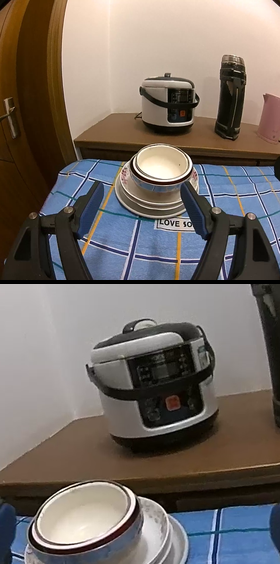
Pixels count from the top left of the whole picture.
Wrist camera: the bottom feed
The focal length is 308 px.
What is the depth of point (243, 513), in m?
0.365
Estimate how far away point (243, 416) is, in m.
0.592
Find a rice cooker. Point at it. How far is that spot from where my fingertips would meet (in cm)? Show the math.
Where the fingertips would meet: at (143, 499), depth ≈ 12.9 cm
Rice cooker: at (157, 393), depth ≈ 47.3 cm
Ahead = object depth - fingertip depth = 47.3 - 12.9 = 34.4 cm
Right of the fingertips ≈ 2.6 cm
Down from the fingertips ≈ -6.9 cm
Total distance = √(ahead² + right² + down²) = √(34.4² + 2.6² + (-6.9)²) = 35.2 cm
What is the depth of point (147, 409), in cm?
48.3
